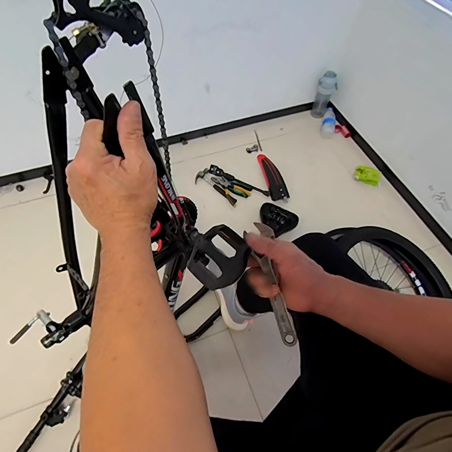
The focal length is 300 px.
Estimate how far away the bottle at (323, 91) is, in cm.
155.7
